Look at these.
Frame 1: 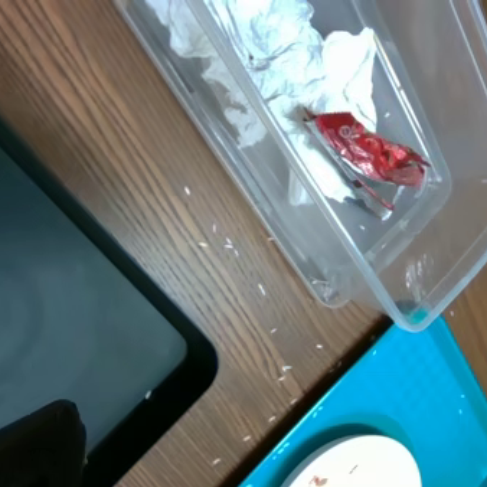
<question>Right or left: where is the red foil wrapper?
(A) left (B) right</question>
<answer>B</answer>
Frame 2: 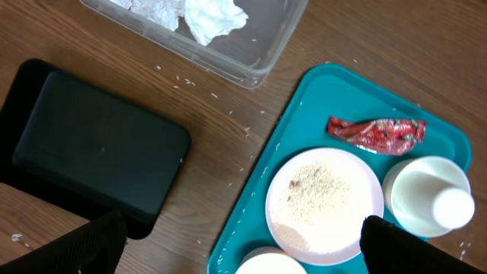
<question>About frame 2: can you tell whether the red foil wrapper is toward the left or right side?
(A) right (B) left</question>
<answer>A</answer>
